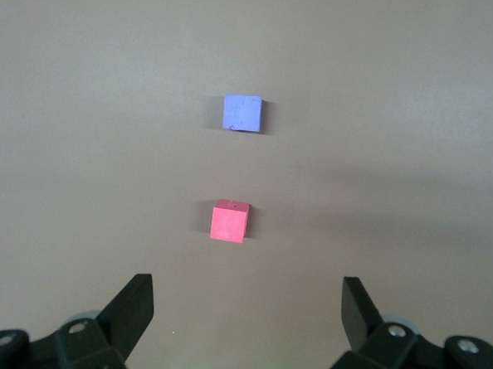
### what correction lines the end effector up with the purple-blue cube near x=242, y=109? horizontal and vertical
I need it in mm.
33 mm to the left, 136 mm up

### How far in front of the tool tip does the purple-blue cube near x=242, y=109 sit along the gripper's pointing direction, ignoring sideways offset? I need it in mm.
392 mm

### The pinkish-red cube near x=229, y=215: left or right of the hand?
left

### How far forward is the pinkish-red cube near x=229, y=215, measured from the fingertips along where the gripper points? I need it in mm.
404 mm

